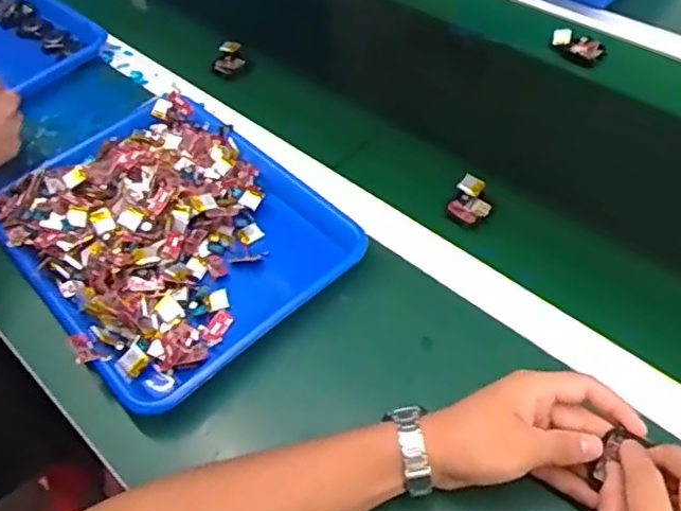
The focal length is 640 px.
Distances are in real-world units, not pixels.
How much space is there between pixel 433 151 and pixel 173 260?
0.76 m

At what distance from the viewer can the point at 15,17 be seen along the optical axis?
85.4 cm

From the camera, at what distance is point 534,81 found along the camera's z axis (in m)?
1.17

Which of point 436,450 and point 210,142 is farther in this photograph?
point 210,142

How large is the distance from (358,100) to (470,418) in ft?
2.63

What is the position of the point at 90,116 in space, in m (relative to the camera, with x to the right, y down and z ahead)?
(-0.288, -0.161, 0.733)

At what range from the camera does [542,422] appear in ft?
1.43

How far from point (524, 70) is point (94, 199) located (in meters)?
0.84

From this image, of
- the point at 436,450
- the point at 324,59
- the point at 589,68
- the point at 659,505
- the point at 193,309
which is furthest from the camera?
the point at 324,59

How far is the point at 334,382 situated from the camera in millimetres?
577

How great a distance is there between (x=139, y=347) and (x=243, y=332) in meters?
0.09

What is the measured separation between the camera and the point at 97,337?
52.6cm

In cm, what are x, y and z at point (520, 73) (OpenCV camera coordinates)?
(32.6, -32.9, 116.3)

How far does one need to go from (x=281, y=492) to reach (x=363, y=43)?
2.647 feet

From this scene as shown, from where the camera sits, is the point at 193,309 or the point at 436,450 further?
the point at 193,309

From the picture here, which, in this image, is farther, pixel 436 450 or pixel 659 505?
pixel 436 450

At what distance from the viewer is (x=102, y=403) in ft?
2.18

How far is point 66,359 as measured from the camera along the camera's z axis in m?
0.64

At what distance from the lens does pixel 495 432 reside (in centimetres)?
40.0

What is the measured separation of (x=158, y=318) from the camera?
54.6 centimetres

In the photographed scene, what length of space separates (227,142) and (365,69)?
1.646 feet

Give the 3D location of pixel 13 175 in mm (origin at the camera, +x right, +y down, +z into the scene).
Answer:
(-326, -80, 633)

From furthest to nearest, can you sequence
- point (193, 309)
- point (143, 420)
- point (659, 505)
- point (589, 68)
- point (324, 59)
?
point (324, 59) > point (589, 68) > point (193, 309) > point (143, 420) > point (659, 505)
